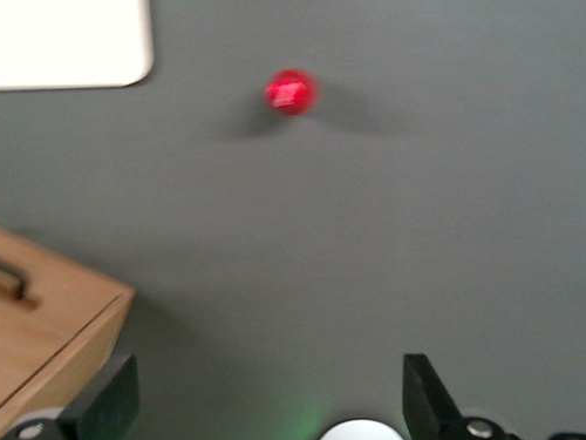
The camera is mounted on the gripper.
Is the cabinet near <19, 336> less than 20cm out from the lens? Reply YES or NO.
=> NO.
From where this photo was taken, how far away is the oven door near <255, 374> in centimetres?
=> No oven door in view, so I can't say.
